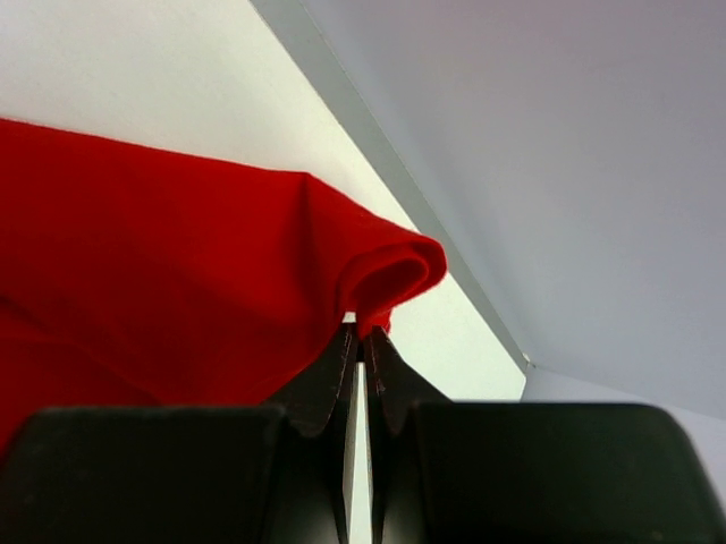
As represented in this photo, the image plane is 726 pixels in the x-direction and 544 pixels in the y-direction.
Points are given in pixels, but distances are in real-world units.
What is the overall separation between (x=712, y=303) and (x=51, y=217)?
1.010 feet

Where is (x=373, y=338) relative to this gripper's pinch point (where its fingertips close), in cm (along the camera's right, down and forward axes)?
(0.4, -0.2, -2.6)

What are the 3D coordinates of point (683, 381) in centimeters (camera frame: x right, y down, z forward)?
(26.9, 9.2, 36.6)

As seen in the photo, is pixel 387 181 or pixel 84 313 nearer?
pixel 84 313

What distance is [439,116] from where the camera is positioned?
7.79 inches

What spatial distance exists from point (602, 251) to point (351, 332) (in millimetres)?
181

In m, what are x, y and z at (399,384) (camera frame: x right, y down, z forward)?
(0.008, 0.023, 0.089)

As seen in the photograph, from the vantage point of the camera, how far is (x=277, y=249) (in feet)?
0.53

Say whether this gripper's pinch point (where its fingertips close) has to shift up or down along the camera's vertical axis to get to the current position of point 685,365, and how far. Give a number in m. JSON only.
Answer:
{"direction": "down", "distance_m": 0.052}

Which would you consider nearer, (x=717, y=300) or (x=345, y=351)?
(x=345, y=351)

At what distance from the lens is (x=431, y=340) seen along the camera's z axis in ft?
0.90

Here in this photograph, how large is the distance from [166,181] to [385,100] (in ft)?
0.35

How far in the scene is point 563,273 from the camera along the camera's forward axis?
286 millimetres

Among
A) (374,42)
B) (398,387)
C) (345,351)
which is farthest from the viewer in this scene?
(374,42)

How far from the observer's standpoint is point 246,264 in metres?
0.15

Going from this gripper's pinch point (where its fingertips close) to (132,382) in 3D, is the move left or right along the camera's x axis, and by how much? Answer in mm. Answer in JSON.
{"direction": "left", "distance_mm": 68}

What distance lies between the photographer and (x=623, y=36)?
0.13 metres

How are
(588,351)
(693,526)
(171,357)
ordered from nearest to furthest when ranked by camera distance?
1. (693,526)
2. (171,357)
3. (588,351)

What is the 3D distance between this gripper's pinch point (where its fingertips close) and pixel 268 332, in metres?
0.03

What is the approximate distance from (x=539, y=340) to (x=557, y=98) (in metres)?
0.31

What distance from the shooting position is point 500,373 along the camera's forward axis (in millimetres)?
386

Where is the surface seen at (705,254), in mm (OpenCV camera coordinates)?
(165, -8, 210)

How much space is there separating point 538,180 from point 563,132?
3.7cm

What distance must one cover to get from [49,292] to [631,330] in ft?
1.14

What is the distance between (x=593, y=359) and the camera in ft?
1.34

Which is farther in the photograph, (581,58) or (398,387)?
(581,58)

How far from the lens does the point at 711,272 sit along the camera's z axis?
8.70 inches
